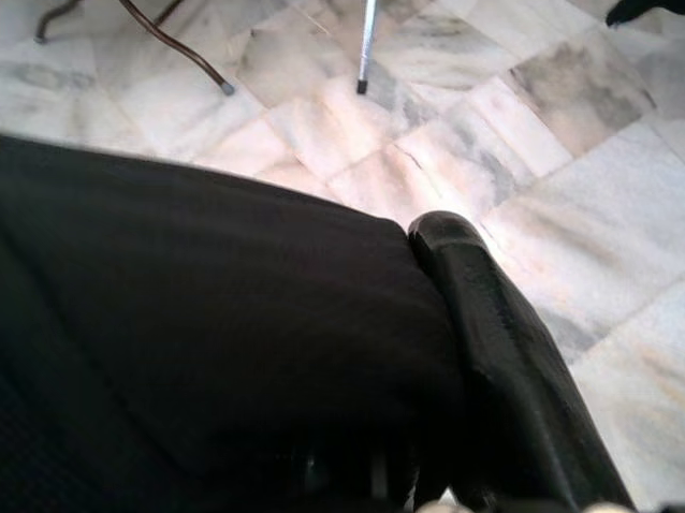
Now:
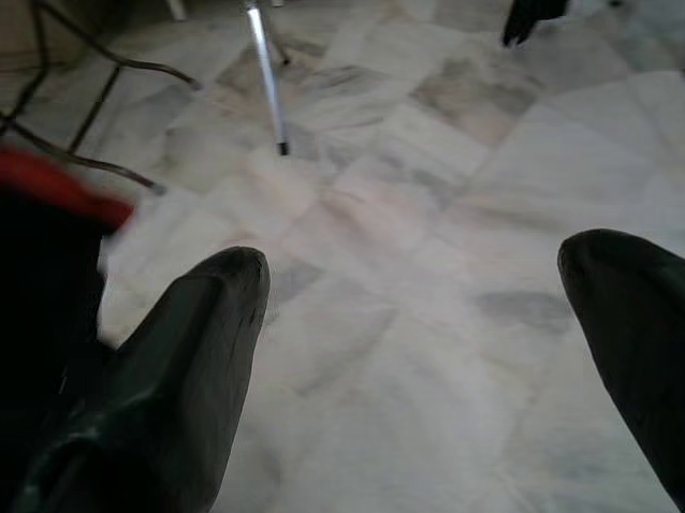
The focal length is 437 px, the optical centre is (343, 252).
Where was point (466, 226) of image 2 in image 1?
[515, 227]
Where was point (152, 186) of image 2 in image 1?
[223, 83]
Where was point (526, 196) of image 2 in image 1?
[588, 217]
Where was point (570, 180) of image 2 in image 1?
[641, 216]
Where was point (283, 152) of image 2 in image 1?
[360, 91]
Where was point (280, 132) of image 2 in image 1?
[364, 69]
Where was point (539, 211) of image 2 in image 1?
[595, 237]
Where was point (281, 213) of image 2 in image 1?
[338, 151]
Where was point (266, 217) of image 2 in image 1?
[322, 151]
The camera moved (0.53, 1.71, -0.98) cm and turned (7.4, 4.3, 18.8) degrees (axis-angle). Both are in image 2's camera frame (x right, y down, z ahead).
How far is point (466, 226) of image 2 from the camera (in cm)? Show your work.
Same point in image 1: (515, 227)
Lens distortion: small
Without the rotation = (515, 227) rotated by (-7.4, -4.3, -18.8) degrees = (470, 235)
Parallax in y = 235 - 226 = 9 px, too small to triangulate
Depth ~ 90.8 cm
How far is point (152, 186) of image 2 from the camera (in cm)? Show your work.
Same point in image 1: (223, 83)
Lens distortion: small
Without the rotation = (223, 83) rotated by (-7.4, -4.3, -18.8) degrees = (153, 192)
Parallax in y = 192 - 186 = 6 px, too small to triangulate
Depth ~ 106.4 cm
